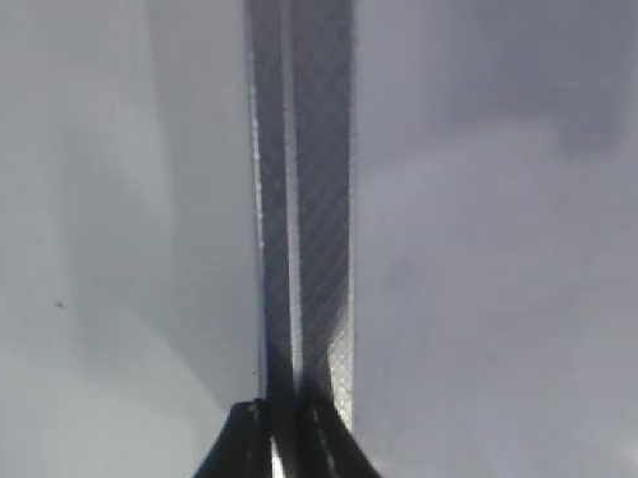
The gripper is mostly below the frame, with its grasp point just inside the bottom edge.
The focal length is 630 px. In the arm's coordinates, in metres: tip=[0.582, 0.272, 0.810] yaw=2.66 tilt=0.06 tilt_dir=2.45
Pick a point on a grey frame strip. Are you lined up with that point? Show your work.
Grey frame strip: at (306, 191)
Going straight down, the gripper lands at: (286, 468)
Offset right in the picture ~ 0.002 m
Offset up in the picture ~ 0.054 m
Picture right, in the arm's axes = (cos(yaw), sin(yaw)) = (cos(2.66), sin(2.66)) = (-0.886, 0.463)
Picture up, in the arm's axes = (-sin(yaw), cos(yaw)) = (-0.463, -0.886)
Move = offset right * picture right + offset up * picture up = 0.002 * (-0.886, 0.463) + 0.054 * (-0.463, -0.886) = (-0.027, -0.047) m
New position = tip + move = (0.582, 0.272) + (-0.027, -0.047) = (0.555, 0.225) m
Length of the move = sqrt((-0.027)**2 + (-0.047)**2) = 0.054 m
Lined up (within 0.02 m)? 0.054 >= 0.02, so no
